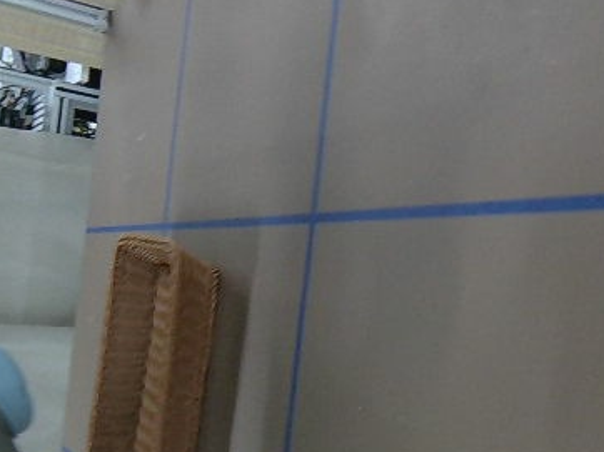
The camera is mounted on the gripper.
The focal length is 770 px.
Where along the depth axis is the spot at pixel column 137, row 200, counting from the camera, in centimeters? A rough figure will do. 116
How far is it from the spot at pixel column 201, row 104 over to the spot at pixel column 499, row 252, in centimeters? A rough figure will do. 57
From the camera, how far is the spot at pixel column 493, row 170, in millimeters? 553
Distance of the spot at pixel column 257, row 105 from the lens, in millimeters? 875
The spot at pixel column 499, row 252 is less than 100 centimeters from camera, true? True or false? true
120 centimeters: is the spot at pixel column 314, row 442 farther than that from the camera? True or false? false
